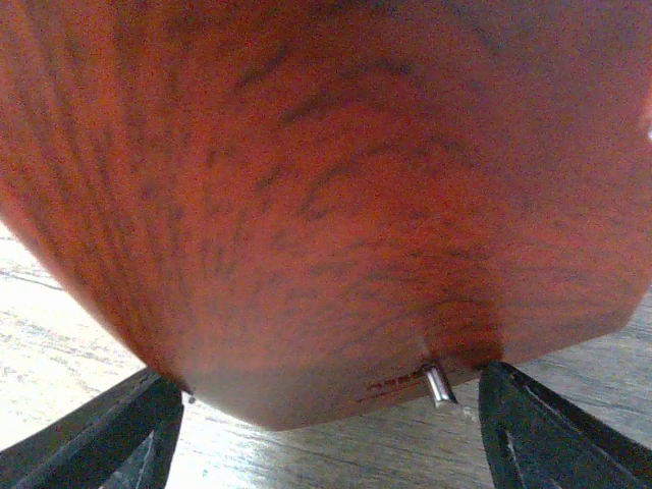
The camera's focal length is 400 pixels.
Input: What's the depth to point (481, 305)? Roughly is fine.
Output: Around 3 inches.
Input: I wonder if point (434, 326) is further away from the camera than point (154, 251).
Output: yes
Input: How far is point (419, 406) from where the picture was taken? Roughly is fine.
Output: Point (419, 406) sits about 5 inches away.
